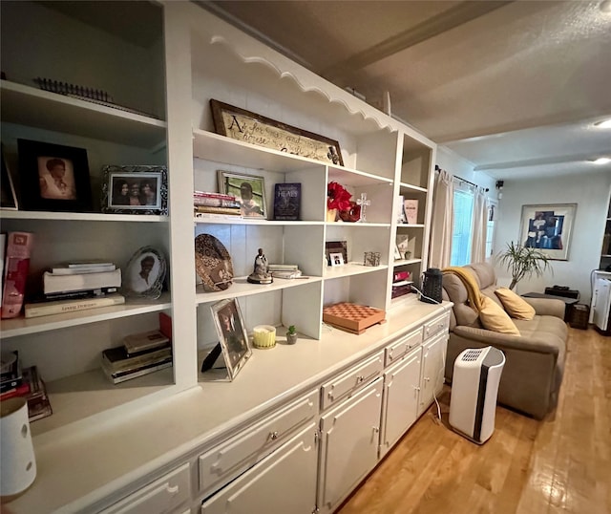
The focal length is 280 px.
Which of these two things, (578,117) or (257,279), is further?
(578,117)

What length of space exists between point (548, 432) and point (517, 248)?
11.9 feet

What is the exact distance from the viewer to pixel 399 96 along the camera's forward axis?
1896 millimetres

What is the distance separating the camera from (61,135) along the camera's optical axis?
91 centimetres

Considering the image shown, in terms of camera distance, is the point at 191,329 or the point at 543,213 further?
the point at 543,213

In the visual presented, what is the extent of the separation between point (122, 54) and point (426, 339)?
7.30 feet

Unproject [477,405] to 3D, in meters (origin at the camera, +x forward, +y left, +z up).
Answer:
(1.88, -1.16, -1.00)

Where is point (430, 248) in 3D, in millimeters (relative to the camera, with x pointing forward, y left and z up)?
(2951, -1318, 86)

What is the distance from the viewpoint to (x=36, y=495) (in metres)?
0.63

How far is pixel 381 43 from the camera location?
1.36 metres

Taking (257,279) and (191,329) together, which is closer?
(191,329)

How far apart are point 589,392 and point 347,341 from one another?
267cm

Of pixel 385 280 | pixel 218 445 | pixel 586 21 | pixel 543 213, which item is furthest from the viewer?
pixel 543 213

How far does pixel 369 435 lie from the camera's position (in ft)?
5.01

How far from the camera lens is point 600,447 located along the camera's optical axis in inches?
74.8

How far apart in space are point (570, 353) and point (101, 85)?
4808 millimetres

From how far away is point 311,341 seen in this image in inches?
58.7

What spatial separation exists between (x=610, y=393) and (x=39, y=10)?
4399 mm

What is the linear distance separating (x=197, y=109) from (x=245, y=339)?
3.40 ft

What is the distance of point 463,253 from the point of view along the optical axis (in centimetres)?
397

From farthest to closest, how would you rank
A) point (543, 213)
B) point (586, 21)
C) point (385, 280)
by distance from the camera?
1. point (543, 213)
2. point (385, 280)
3. point (586, 21)

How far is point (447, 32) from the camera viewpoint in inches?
49.1

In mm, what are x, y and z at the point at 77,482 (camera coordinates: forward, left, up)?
(663, 541, -536)
